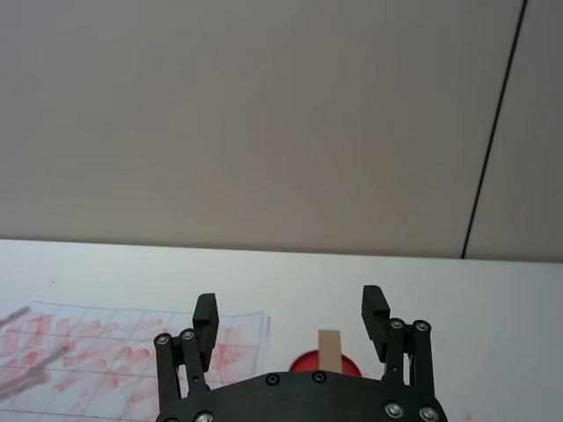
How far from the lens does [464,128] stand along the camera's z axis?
379 mm

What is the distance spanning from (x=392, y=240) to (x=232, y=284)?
21.5 centimetres

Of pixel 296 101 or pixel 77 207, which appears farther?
pixel 77 207

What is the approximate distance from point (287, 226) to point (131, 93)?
248 mm

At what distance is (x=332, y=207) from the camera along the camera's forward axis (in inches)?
17.41

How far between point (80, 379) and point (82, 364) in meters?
0.015

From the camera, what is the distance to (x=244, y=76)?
14.82 inches

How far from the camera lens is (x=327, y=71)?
0.366m

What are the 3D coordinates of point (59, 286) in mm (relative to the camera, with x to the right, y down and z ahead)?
(-263, 89, 409)

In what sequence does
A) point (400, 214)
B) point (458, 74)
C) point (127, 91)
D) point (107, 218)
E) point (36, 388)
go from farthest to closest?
point (107, 218), point (400, 214), point (127, 91), point (458, 74), point (36, 388)

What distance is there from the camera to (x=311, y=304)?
0.390 metres

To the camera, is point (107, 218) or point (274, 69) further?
point (107, 218)

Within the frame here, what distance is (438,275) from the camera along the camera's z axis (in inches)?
16.76

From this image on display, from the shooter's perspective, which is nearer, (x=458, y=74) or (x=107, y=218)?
(x=458, y=74)

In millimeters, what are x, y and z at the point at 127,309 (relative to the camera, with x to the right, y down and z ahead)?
(-168, 109, 380)

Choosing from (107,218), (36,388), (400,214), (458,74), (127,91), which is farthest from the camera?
(107,218)

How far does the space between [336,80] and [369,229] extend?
19.3 cm

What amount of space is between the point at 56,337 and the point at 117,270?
10.4 cm

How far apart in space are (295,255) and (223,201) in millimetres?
118

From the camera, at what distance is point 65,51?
383 mm

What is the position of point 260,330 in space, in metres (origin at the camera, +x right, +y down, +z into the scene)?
(-0.020, 0.124, 0.362)

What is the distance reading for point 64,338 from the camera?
0.347 meters

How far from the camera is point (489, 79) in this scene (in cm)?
35.3
